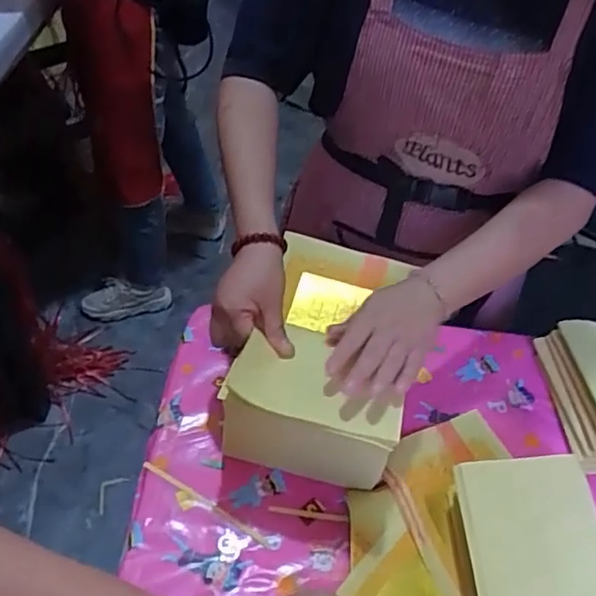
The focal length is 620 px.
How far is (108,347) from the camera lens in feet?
5.323

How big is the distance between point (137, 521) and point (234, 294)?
0.247 m

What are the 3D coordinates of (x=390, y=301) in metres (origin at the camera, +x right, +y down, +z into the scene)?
(0.090, 0.004, 0.604)

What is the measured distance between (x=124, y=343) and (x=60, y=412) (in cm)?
25.8

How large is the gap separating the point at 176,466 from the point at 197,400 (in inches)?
3.60

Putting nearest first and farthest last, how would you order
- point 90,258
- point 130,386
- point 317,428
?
point 317,428, point 130,386, point 90,258

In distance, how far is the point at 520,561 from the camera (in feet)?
1.803

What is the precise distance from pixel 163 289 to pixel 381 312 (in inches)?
46.41

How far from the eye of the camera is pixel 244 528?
0.615 m

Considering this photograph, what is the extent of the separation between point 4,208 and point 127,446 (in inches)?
31.29

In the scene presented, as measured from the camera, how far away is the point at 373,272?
67.7cm

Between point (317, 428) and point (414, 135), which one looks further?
point (414, 135)

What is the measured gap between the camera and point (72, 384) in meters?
1.563

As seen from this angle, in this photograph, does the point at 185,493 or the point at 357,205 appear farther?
the point at 357,205

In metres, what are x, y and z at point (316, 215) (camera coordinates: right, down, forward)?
(0.025, -0.113, 0.852)

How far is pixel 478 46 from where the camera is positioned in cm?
62.8

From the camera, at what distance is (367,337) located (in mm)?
575

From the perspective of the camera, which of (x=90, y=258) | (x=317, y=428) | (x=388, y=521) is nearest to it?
(x=317, y=428)

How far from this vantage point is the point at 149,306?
169.5 centimetres

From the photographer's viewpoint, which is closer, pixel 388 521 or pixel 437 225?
pixel 388 521

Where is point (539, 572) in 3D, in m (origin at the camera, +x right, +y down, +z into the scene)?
(0.211, 0.239, 0.540)

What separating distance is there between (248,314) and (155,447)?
0.668 ft

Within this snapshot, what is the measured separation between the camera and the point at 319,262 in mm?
674
